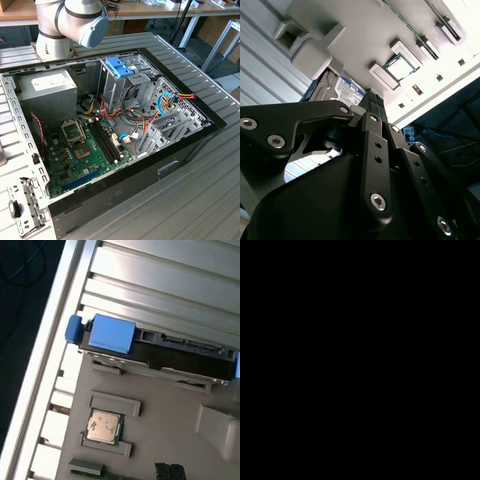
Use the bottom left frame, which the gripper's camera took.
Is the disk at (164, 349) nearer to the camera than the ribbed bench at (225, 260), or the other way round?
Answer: the disk
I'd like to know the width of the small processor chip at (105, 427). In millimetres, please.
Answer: 37 millimetres
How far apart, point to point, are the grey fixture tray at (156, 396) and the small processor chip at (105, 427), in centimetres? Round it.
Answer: 7 centimetres
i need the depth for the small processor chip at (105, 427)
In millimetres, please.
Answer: 325 millimetres
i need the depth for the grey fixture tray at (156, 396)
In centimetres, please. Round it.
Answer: 34 centimetres
